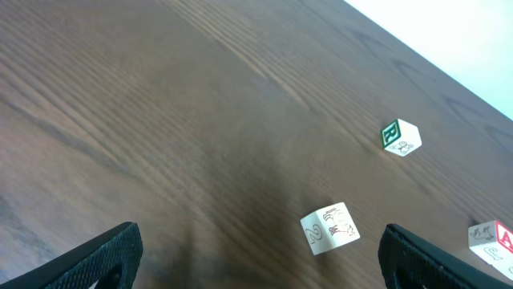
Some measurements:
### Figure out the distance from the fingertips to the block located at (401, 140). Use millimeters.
271 mm

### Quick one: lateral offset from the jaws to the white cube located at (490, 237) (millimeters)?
right by 246 mm

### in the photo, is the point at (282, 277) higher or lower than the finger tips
lower

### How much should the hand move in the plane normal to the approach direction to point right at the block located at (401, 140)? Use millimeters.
right by 168 mm, then down by 58 mm

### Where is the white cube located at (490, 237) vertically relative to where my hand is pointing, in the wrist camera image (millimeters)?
down by 136 mm

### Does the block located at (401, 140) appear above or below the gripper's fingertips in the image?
above

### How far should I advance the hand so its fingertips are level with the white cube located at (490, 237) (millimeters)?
132 mm

